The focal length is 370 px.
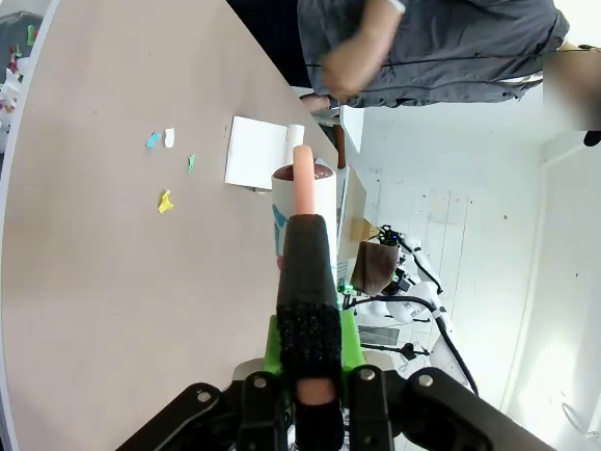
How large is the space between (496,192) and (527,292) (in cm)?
117.0

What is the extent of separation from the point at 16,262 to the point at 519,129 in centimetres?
439.1

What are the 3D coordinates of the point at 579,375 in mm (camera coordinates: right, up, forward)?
(2088, -1105, 2093)

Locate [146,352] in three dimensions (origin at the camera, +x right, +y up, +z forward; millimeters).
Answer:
(-181, -147, 396)

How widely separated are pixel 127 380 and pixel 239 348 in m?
0.325

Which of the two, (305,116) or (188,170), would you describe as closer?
(188,170)

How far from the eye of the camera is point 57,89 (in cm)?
24.0

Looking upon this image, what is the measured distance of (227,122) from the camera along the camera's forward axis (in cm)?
53.0

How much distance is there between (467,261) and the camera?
3.806 meters

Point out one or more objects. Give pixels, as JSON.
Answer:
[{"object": "white paper cup", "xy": [282, 203]}]

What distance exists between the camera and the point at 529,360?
315.6cm

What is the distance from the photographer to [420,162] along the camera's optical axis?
4057 millimetres

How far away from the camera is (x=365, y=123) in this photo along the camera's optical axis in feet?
14.079

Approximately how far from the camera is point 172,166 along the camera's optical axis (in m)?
0.414

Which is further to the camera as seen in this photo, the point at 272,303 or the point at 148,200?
the point at 272,303

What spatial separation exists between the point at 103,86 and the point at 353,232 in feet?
8.362

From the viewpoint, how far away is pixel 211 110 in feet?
1.573

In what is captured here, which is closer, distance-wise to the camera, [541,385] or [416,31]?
[416,31]
